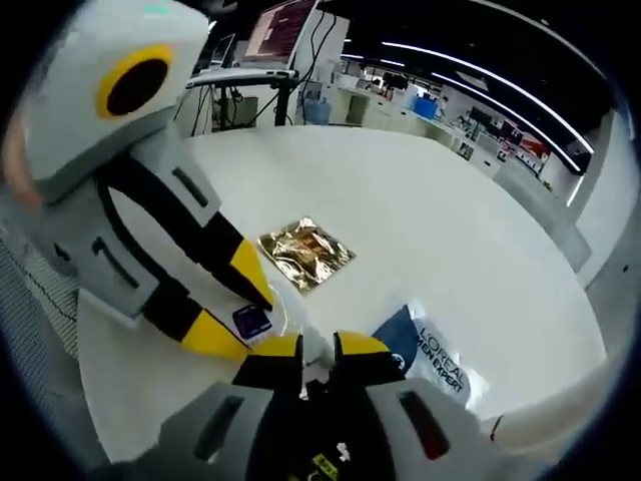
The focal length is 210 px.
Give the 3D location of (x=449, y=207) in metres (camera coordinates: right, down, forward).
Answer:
(0.222, -0.054, 0.306)

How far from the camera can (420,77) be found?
3758mm

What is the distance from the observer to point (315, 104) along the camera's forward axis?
9.327 ft

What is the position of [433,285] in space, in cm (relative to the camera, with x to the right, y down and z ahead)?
(11.0, 4.4, 17.9)

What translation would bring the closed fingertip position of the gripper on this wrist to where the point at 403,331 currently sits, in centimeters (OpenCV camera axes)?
(5.1, 1.2, 0.9)

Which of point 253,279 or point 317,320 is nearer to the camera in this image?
point 253,279

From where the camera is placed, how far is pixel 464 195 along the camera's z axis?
1.224ft

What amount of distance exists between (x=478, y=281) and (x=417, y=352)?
0.140 m

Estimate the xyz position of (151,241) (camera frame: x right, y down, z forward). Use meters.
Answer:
(-0.156, 0.001, 0.151)

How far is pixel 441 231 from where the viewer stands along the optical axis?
247 mm

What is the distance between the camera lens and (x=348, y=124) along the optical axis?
323.0 centimetres

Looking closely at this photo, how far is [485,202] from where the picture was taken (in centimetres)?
39.2

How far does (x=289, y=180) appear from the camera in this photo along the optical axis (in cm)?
26.0

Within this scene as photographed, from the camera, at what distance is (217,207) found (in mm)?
108

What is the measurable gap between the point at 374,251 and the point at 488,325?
5.96 inches

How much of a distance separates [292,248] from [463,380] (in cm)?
18.6

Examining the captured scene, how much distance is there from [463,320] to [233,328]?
19.5cm

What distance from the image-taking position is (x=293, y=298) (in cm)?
14.7

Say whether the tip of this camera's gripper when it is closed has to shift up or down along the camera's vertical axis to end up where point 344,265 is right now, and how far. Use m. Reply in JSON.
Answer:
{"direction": "up", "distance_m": 0.034}

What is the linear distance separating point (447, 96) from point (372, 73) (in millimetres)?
2008

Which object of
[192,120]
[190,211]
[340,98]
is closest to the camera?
[190,211]

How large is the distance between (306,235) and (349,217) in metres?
0.058

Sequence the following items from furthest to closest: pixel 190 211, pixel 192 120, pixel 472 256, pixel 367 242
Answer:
pixel 192 120 → pixel 472 256 → pixel 367 242 → pixel 190 211

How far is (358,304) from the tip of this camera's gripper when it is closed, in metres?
0.032

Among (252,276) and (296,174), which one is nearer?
(252,276)

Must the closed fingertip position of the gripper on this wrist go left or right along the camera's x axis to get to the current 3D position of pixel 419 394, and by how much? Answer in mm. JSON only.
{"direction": "right", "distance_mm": 21}

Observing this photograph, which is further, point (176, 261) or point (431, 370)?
point (176, 261)
